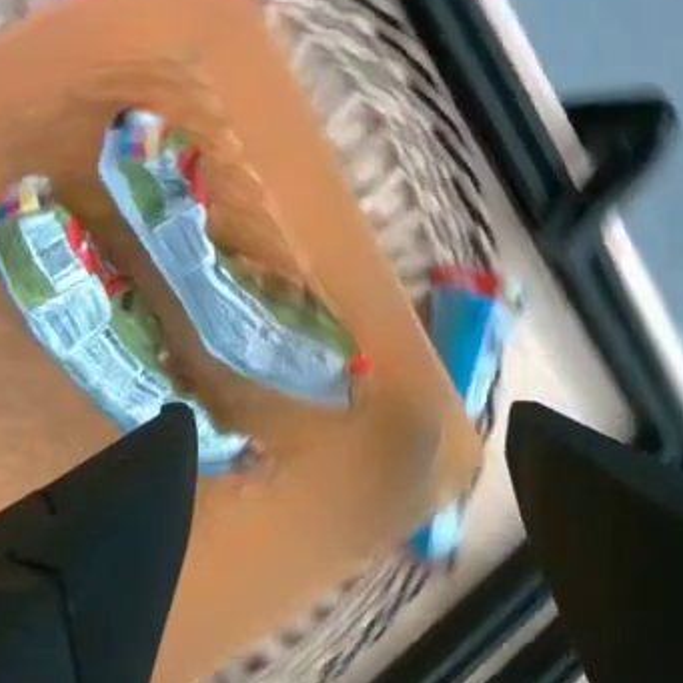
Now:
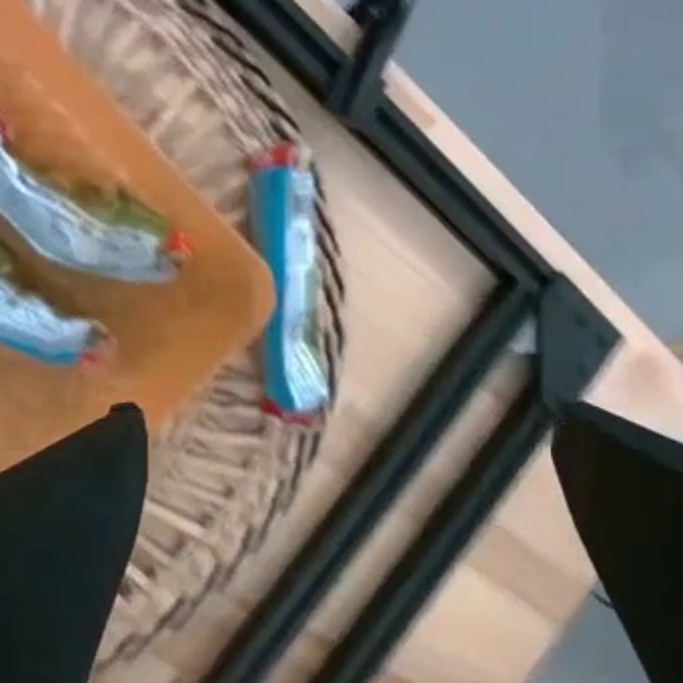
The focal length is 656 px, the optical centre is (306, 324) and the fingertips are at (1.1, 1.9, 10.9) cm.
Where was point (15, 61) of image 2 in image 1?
[221, 113]
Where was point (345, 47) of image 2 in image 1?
[571, 170]
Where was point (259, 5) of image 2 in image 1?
[495, 101]
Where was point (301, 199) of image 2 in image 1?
[497, 340]
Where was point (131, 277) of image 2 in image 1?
[303, 397]
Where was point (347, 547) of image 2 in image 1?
out of view
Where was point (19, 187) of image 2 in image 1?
[208, 276]
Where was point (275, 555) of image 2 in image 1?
out of view
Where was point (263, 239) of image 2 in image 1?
[443, 372]
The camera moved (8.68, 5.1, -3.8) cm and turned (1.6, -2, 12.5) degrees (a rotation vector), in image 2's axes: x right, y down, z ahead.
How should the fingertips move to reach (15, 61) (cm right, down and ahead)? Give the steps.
Match in image 1: (221, 113)
Lens distortion: small
Corrected for the turn = (221, 113) rotated by (-1.6, 2, -12.5) degrees = (204, 154)
Disparity in x = 204 − 15 = 189 px
Pixels from centre = 204 − 306 = -102 px
Depth = (focal length × move right − pixels from centre × move ahead) ÷ disparity = (656 × 8.68 − (-102) × (-3.8)) ÷ 189 = (5694.08 − 387.6) ÷ 189 = 5306.48 ÷ 189 = 28.1 cm
Right of the camera ≈ -12.6 cm
Down from the camera ≈ -11.4 cm
From the fingertips = (right, down, depth) − fingertips = (-12.6, -11.4, 28.1) − (1.1, 1.9, 10.9) = (-13.7, -13.3, 17.2) cm
Would the fingertips close on that exact spot? no
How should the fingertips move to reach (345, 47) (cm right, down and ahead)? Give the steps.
Match in image 1: (571, 170)
Lens distortion: small
Corrected for the turn = (571, 170) rotated by (-1.6, 2, -12.5) degrees = (558, 131)
Disparity in x = 558 − 345 = 213 px
Pixels from centre = 558 − 306 = 252 px
Depth = (focal length × move right − pixels from centre × move ahead) ÷ disparity = (656 × 8.68 − 252 × (-3.8)) ÷ 213 = (5694.08 − (-957.6)) ÷ 213 = 6651.68 ÷ 213 = 31.2 cm
Right of the camera = (x − centre x) × depth ÷ focal length = (345 − 306) × 31.2 ÷ 656 = 1.9 cm
Down from the camera = (y − centre y) × depth ÷ focal length = (47 − 324) × 31.2 ÷ 656 = -13.2 cm
From the fingertips = (right, down, depth) − fingertips = (1.9, -13.2, 31.2) − (1.1, 1.9, 10.9) = (0.8, -15.1, 20.3) cm
Would the fingertips close on that exact spot? no
